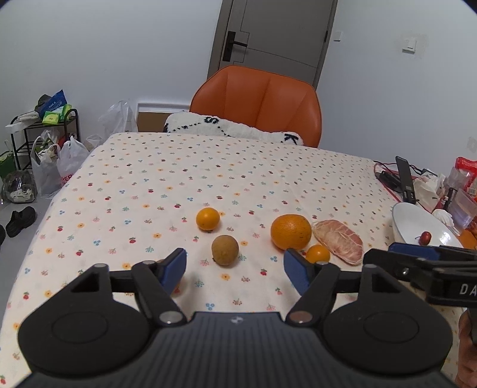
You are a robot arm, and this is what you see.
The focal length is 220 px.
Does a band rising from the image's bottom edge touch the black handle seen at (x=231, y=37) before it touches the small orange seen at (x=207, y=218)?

no

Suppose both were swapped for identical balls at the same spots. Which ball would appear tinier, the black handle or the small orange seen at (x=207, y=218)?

the black handle

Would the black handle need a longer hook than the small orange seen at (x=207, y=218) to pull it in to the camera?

yes

